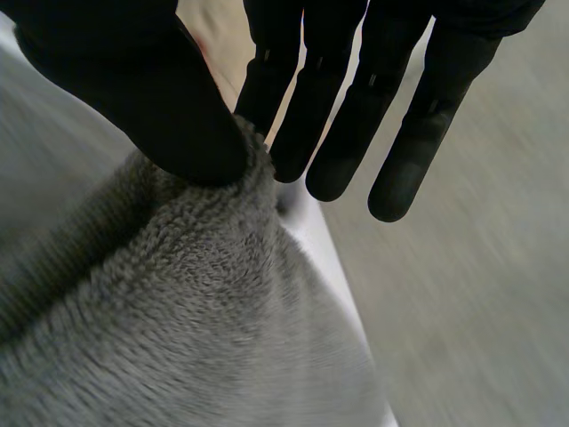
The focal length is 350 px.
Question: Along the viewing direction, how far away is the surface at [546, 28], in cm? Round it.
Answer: 70 cm or so.

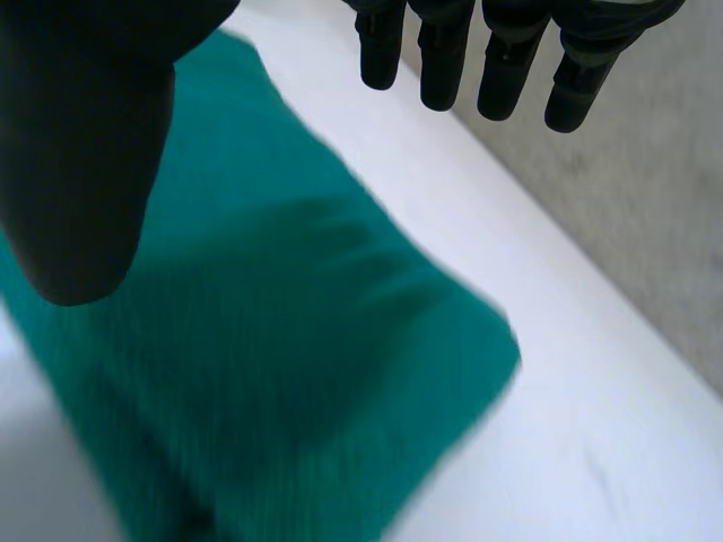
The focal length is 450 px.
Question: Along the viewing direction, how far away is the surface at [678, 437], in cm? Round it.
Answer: 39 cm or so.

